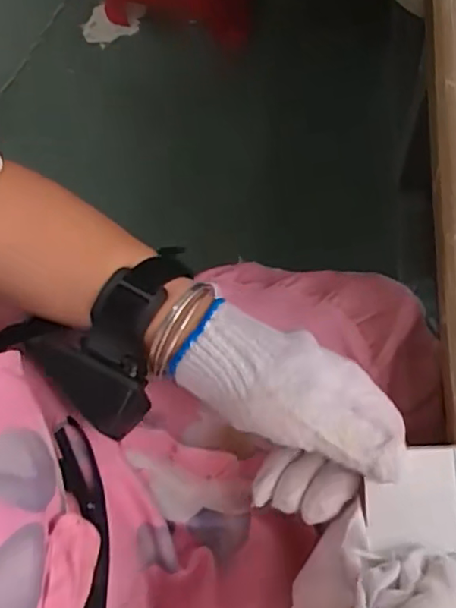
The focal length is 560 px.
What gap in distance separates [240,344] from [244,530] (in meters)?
0.162

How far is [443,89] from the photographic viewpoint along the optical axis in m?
0.348

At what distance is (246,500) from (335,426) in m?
0.142

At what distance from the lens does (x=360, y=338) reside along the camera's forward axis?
0.412 m

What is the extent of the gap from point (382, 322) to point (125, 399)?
185 mm

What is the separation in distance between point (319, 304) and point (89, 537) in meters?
0.204

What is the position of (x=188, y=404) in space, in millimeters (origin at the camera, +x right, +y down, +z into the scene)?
(-24, 65, 425)

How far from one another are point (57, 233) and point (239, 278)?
0.539 ft

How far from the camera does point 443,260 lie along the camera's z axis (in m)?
0.345

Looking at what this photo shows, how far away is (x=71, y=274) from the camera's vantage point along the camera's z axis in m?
0.359

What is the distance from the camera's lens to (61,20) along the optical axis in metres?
1.429

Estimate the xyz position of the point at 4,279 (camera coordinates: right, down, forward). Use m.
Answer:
(-0.128, -0.019, 0.363)

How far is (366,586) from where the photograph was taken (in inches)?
11.55

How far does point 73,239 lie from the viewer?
1.194ft

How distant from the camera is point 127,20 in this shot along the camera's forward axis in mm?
1281

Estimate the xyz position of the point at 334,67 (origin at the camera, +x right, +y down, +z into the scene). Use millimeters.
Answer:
(277, -623, 1370)

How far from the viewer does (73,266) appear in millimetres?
359
